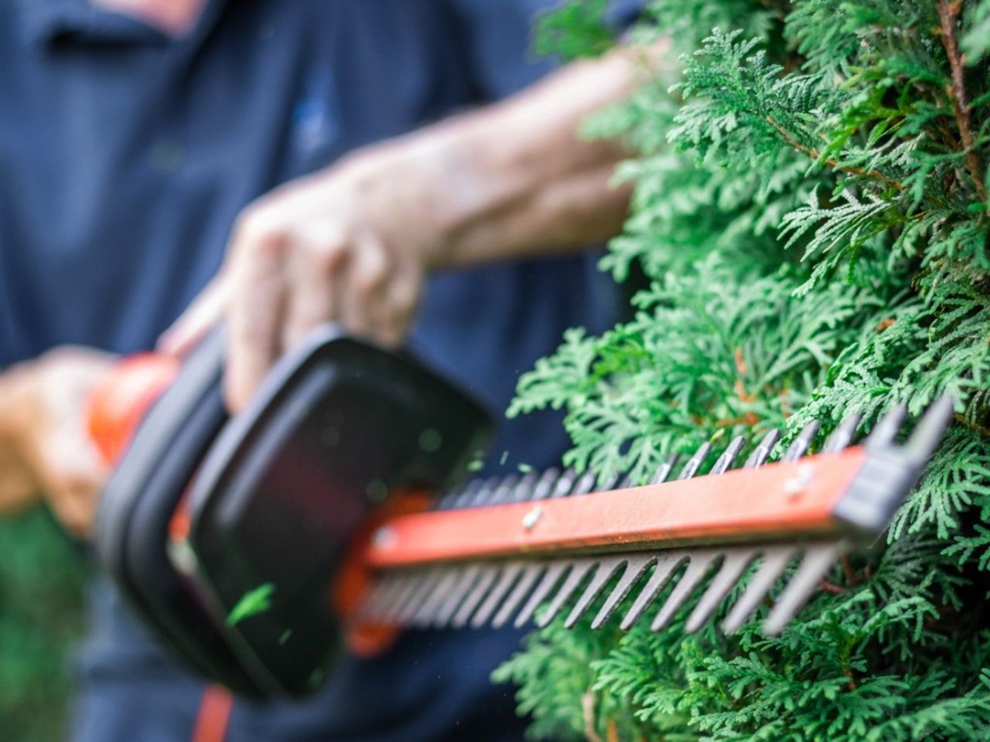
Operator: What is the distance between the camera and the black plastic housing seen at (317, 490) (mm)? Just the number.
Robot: 848
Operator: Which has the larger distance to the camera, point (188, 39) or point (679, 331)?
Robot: point (188, 39)
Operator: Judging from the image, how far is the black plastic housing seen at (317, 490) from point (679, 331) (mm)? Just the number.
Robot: 251
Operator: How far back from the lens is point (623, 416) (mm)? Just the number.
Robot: 680
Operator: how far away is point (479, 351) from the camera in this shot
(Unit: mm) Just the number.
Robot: 1177
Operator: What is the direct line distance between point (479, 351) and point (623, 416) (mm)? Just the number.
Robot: 502
